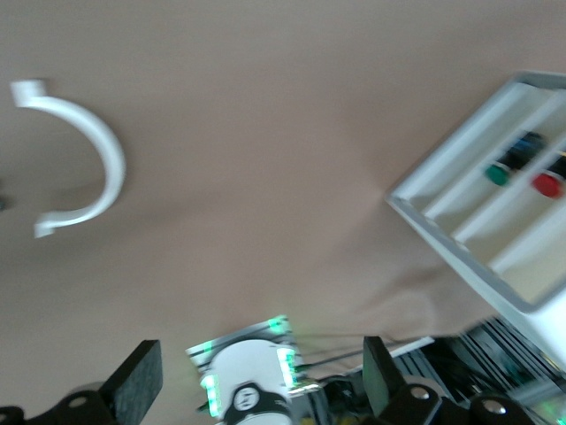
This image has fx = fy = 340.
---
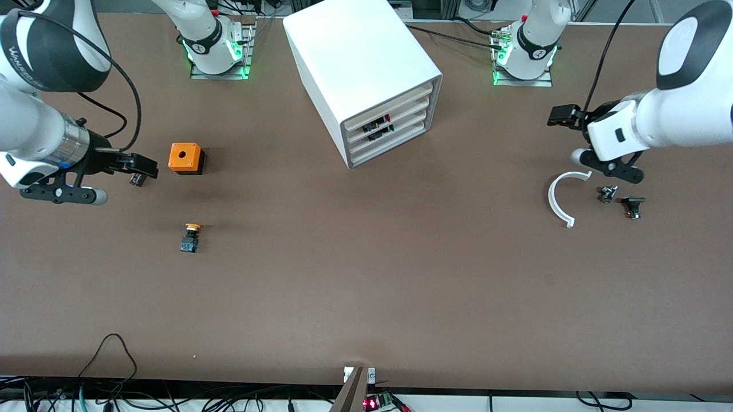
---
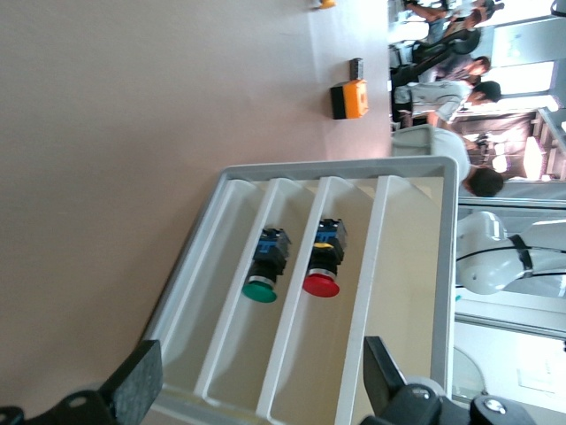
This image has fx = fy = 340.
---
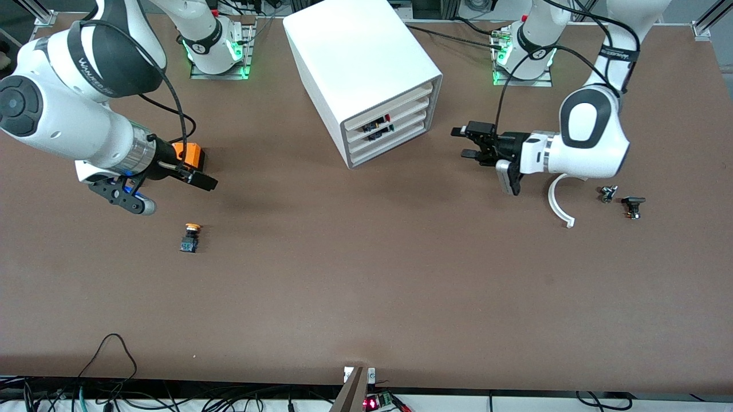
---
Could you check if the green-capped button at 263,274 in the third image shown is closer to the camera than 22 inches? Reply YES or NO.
YES
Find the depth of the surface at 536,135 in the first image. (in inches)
18.0 inches
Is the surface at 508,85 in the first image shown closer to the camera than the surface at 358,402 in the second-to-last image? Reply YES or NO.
NO
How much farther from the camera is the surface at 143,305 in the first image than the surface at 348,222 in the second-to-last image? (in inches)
7.2 inches
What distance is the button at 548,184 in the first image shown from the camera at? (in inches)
16.3 inches
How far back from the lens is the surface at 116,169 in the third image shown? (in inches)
12.8 inches
